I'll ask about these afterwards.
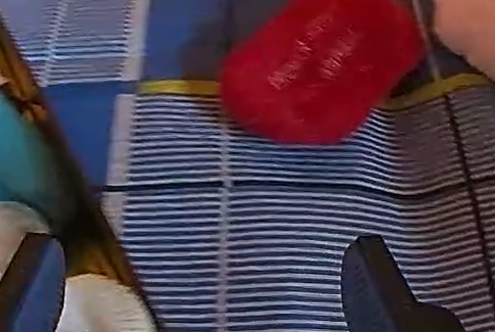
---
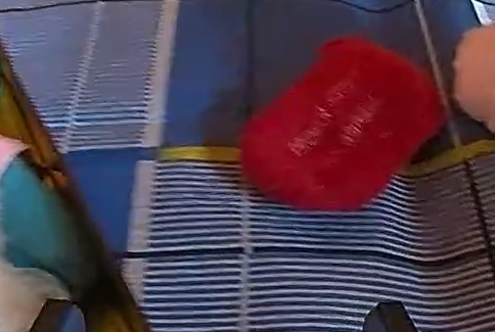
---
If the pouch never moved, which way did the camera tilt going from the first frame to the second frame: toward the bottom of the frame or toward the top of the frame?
toward the top of the frame
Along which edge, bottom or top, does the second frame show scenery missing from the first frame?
top
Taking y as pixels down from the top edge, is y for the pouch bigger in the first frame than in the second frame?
no
